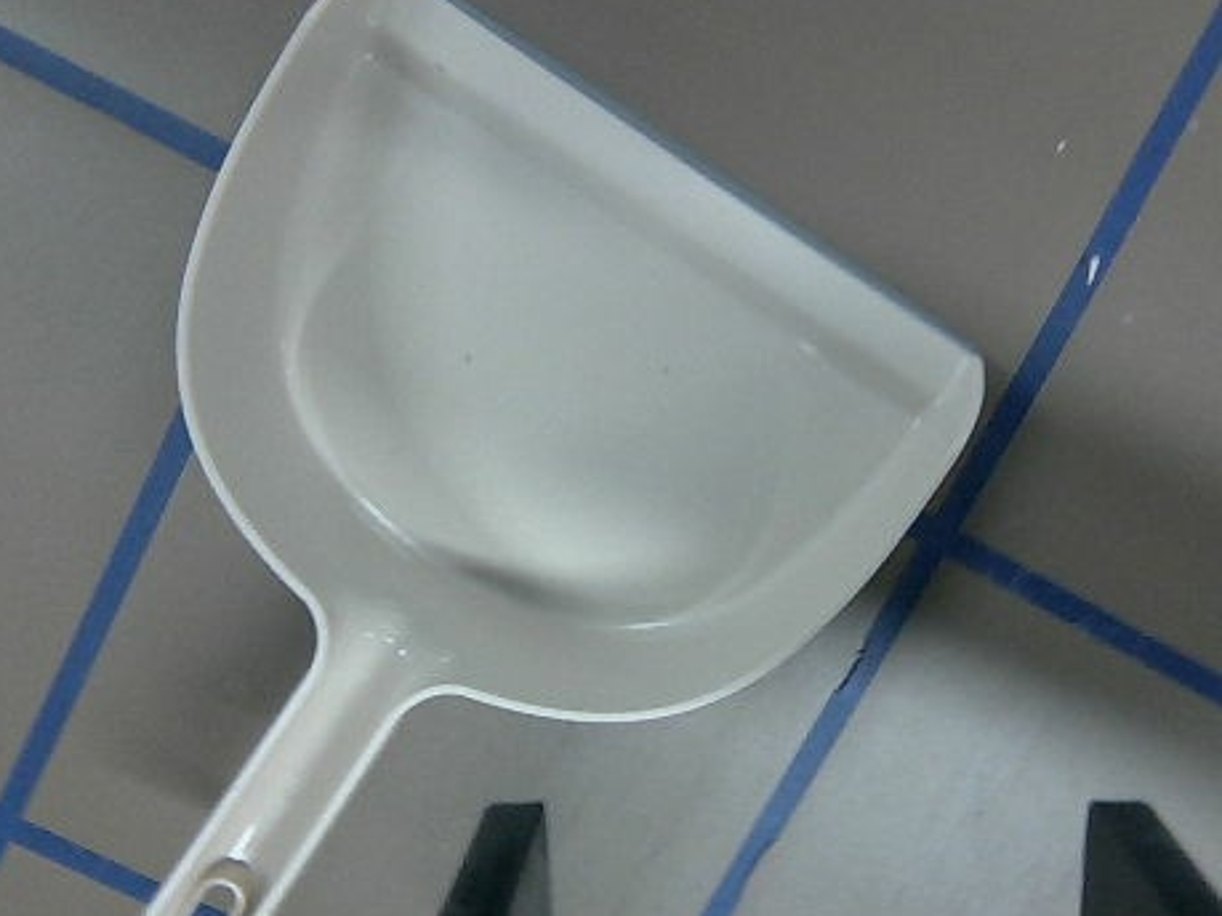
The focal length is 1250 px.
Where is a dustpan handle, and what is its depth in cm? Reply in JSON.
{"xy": [299, 778], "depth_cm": 35.0}
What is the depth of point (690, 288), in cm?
40.0
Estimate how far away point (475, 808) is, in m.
0.44
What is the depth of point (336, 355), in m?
0.40
